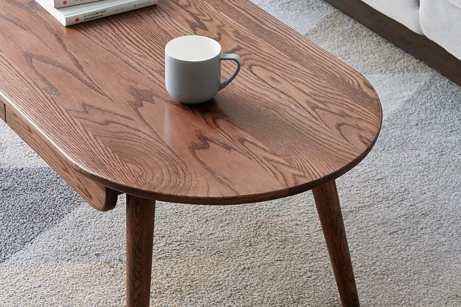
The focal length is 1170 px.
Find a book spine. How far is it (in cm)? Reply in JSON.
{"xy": [108, 11], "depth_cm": 201.4}
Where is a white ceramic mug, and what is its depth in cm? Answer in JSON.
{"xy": [195, 68], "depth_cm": 175.7}
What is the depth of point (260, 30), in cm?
199.4
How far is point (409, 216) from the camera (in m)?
2.20
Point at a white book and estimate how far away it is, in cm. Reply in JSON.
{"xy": [98, 8], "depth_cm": 200.4}
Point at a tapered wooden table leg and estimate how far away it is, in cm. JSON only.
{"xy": [138, 288], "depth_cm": 180.4}
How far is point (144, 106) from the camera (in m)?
1.81
